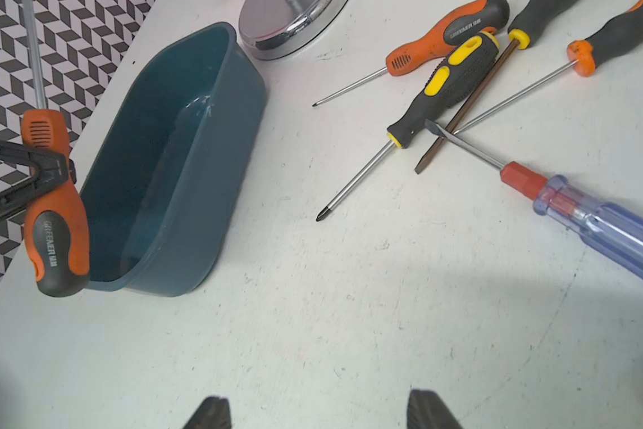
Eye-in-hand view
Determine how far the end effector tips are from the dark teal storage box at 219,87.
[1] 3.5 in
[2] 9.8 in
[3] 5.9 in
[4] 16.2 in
2
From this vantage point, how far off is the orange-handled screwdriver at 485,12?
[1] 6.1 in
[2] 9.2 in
2
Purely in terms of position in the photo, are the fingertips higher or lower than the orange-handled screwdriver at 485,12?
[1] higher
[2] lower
2
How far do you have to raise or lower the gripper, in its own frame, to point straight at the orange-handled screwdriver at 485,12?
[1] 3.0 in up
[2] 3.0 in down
1
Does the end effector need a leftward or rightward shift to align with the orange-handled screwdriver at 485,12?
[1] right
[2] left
1
